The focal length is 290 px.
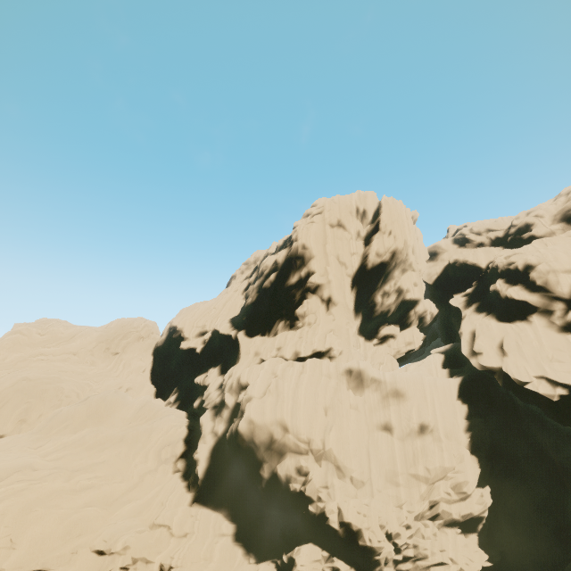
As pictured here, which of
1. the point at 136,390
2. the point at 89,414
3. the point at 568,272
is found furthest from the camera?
the point at 136,390

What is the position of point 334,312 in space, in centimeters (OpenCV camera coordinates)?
(519, 290, 3047)

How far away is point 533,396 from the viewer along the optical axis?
64.7 ft

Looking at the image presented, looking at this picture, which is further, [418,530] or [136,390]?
[136,390]

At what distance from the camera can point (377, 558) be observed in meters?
18.2

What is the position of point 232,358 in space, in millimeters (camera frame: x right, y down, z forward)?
(-6211, 8508, 33406)

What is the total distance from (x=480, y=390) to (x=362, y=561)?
1569 centimetres

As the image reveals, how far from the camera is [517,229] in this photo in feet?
130

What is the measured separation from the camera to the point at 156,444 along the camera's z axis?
28.7 metres

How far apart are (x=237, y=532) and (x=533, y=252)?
1531 inches

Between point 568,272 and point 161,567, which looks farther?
point 568,272

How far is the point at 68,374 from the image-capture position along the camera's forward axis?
37781mm

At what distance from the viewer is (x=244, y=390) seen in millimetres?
25938

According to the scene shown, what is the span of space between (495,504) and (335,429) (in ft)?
38.1

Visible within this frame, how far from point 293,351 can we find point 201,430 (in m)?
11.6

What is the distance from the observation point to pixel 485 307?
3162 cm

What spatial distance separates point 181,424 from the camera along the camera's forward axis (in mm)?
31344

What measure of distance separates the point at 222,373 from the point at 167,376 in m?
17.0

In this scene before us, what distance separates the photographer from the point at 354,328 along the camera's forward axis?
3394cm

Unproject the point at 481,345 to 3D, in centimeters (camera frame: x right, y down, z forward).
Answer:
(1748, 538, 2548)

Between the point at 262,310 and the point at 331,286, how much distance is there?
348 inches

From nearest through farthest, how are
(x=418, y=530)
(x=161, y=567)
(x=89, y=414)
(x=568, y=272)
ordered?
(x=418, y=530), (x=161, y=567), (x=568, y=272), (x=89, y=414)

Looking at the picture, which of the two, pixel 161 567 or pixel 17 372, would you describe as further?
pixel 17 372
